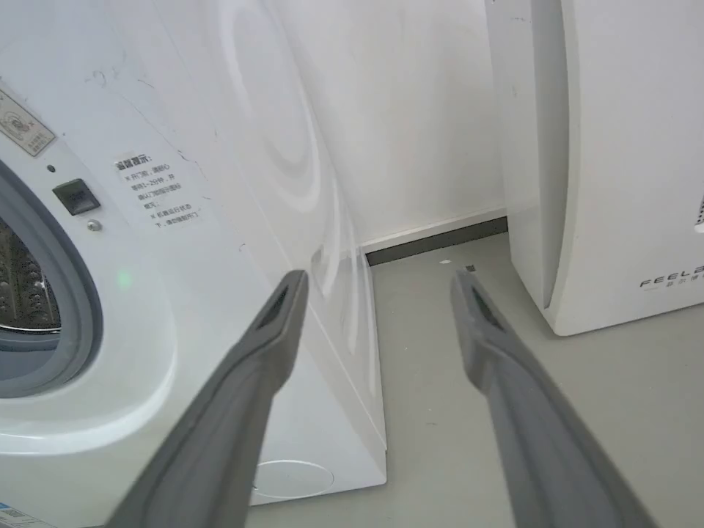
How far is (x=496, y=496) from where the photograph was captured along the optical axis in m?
0.44

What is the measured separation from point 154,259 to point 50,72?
12.1 centimetres

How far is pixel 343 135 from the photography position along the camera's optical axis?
2.365ft

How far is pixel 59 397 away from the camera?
389 millimetres

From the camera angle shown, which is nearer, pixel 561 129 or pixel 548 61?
pixel 548 61

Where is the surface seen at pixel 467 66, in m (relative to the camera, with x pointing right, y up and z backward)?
(0.210, 0.360, -0.636)

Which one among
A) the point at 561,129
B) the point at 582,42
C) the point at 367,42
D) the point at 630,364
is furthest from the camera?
the point at 367,42

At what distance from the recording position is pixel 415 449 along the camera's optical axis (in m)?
0.52

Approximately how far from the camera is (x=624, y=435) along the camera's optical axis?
0.44 m

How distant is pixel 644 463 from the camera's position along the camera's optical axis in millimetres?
406

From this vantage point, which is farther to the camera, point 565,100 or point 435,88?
point 435,88

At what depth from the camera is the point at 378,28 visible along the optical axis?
611mm

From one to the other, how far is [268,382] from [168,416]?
35.3 centimetres

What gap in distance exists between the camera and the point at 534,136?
1.377ft

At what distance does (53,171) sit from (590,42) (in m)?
0.45

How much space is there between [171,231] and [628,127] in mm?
437

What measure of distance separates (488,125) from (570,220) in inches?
13.53

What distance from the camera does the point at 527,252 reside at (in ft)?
1.90

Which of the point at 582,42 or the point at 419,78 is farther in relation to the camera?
the point at 419,78

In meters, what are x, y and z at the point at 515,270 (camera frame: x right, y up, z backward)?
(0.342, -0.013, -0.734)

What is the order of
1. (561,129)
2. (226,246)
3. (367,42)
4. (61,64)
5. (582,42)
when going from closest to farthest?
1. (61,64)
2. (226,246)
3. (582,42)
4. (561,129)
5. (367,42)

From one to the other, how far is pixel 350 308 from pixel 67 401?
345 millimetres

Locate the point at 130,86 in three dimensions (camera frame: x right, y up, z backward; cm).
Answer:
(-11.8, 9.5, -19.4)
